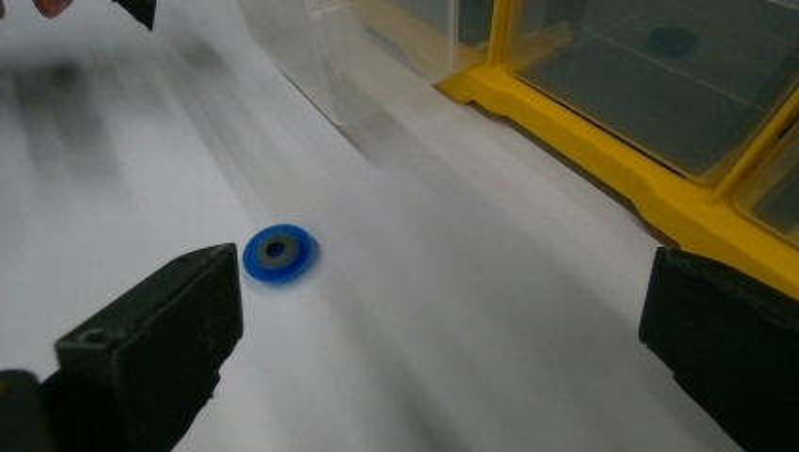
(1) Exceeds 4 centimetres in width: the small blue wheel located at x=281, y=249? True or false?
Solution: false
